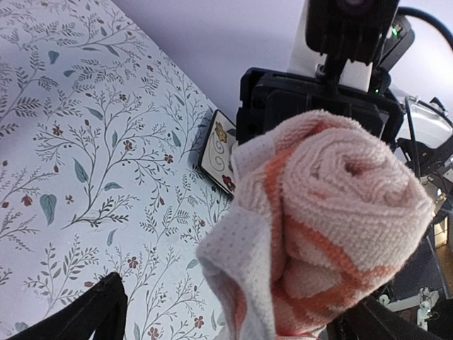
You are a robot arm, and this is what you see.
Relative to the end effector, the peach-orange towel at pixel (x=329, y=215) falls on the right.
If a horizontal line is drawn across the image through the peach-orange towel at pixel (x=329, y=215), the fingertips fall below it.
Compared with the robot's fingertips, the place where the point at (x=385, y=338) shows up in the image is lower.
